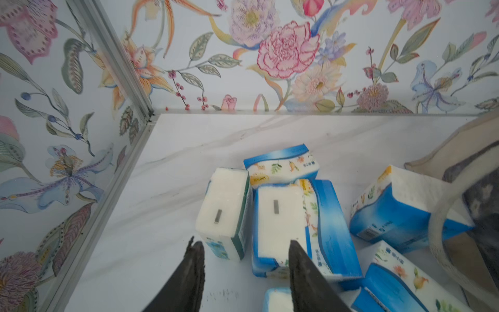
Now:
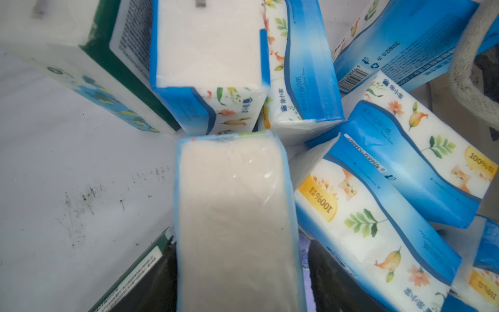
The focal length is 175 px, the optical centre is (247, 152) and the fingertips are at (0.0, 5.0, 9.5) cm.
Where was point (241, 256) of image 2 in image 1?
out of view
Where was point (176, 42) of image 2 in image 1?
[266, 232]
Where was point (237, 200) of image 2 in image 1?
out of view
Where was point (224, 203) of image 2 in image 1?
out of view
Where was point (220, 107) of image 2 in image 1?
[284, 266]
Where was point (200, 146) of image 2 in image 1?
[278, 295]
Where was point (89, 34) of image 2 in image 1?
[234, 232]
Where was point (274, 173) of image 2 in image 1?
out of view
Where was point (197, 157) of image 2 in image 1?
[277, 301]
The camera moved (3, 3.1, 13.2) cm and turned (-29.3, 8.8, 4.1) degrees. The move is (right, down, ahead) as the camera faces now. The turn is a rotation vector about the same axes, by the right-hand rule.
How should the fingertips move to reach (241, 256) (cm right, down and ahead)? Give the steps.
Same point in image 1: out of view, so can't triangulate
Depth ≈ 7.2 cm
Right of the camera ≈ -0.2 cm
Down from the camera ≈ 4.0 cm
Offset = (right, down, depth) - fingertips = (-0.2, 4.0, 7.2) - (0.0, 5.0, 9.5) = (-0.2, -1.0, -2.3) cm
Between the fingers? no
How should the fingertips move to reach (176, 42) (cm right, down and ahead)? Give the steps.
Same point in image 1: (266, 232)
Lens distortion: small, but non-square pixels can throw off triangulation
Depth ≈ 9.6 cm
Right of the camera ≈ -3.9 cm
Down from the camera ≈ -5.6 cm
Offset = (right, down, depth) - fingertips = (-3.9, -5.6, 9.6) - (0.0, 5.0, 9.5) = (-3.9, -10.6, 0.1) cm
Between the fingers? no
